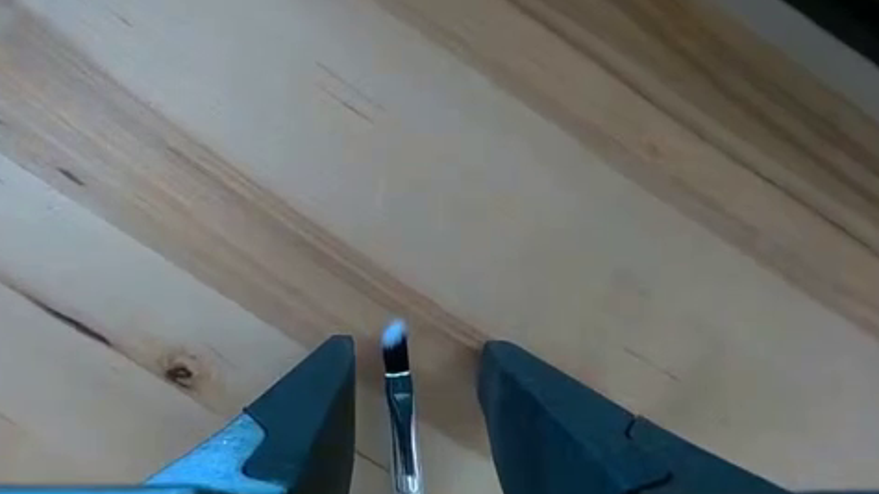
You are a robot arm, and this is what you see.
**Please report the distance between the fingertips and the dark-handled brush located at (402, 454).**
1.6 cm

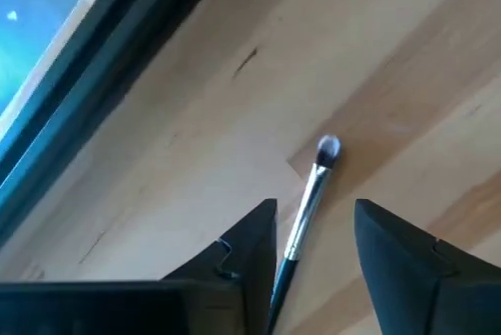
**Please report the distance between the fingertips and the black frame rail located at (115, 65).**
10.5 cm

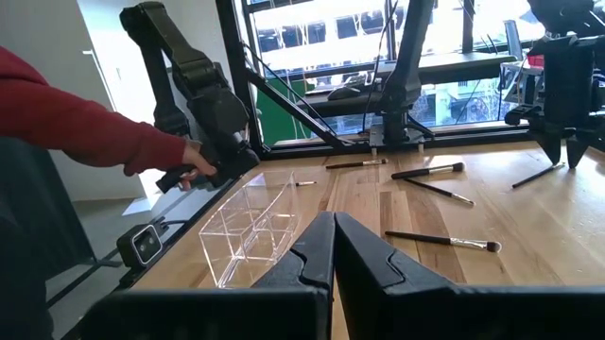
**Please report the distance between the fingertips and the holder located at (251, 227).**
39.5 cm

